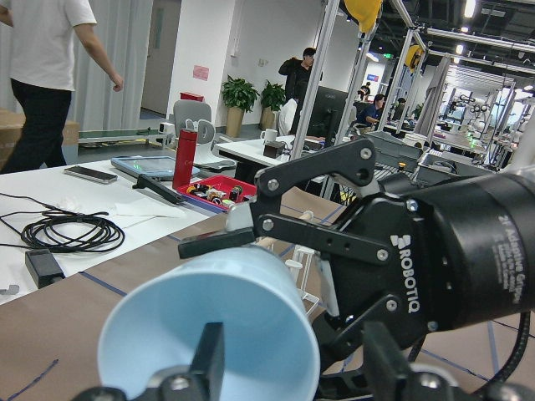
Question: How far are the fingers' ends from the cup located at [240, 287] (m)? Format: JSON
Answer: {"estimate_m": 0.044}

